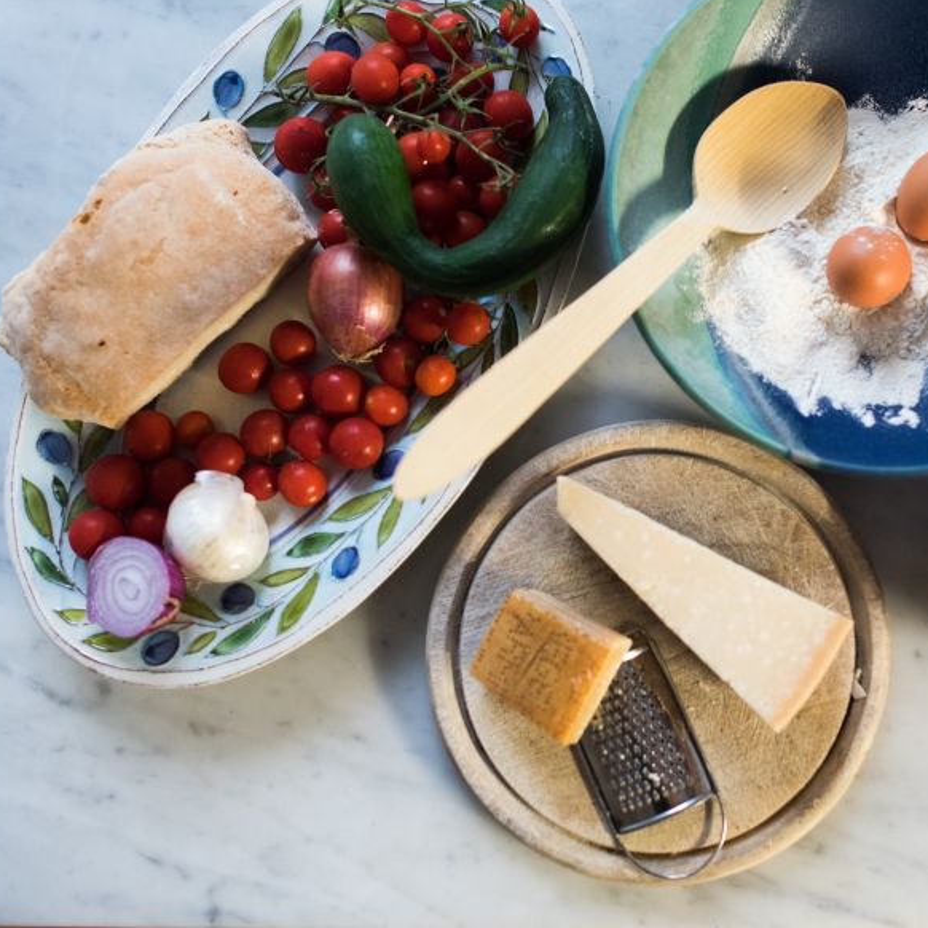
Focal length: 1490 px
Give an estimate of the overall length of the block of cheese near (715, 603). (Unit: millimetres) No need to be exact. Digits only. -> 167
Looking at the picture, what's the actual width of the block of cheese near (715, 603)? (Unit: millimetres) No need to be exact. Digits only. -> 49
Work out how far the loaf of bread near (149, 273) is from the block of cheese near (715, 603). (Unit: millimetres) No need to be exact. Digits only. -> 337
